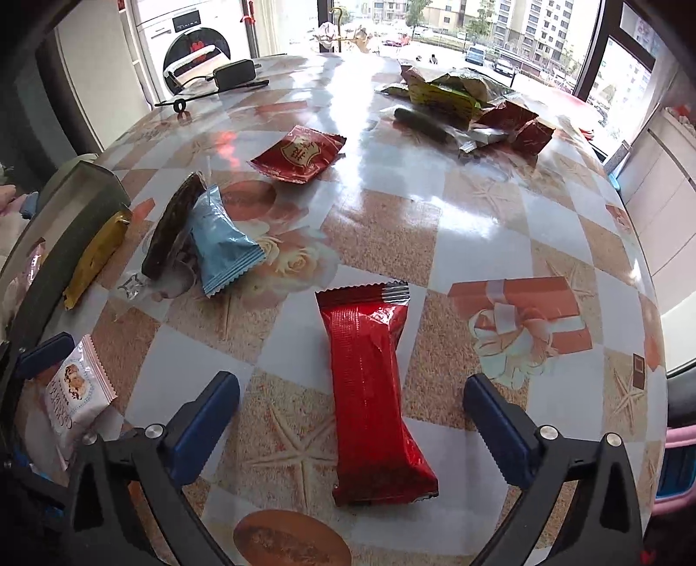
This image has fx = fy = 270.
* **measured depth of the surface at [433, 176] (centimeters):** 17.4
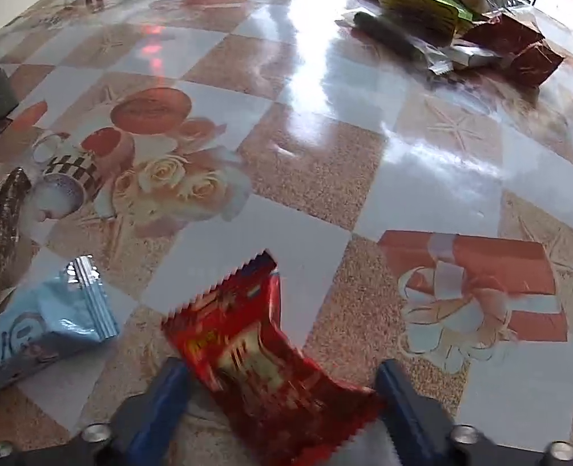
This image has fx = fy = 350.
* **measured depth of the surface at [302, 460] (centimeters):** 9.4
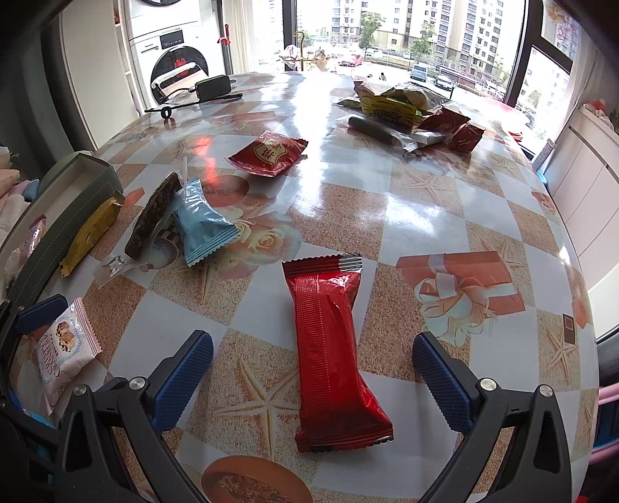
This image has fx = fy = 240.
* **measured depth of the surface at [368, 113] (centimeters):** 25.8
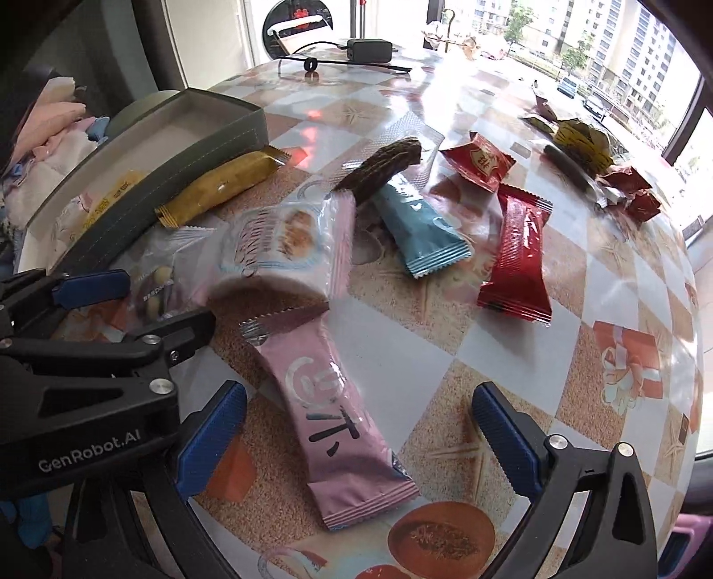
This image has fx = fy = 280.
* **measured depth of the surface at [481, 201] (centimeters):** 16.3
